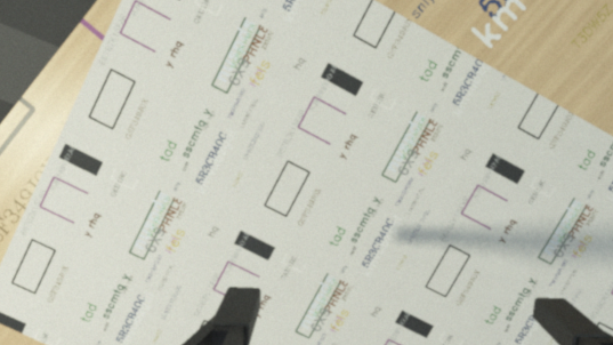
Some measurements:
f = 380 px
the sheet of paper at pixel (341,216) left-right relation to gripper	left
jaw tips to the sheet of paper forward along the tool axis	63 millimeters
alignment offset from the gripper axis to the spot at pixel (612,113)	111 millimeters to the right, then 54 millimeters up
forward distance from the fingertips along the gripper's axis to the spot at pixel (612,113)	66 millimeters
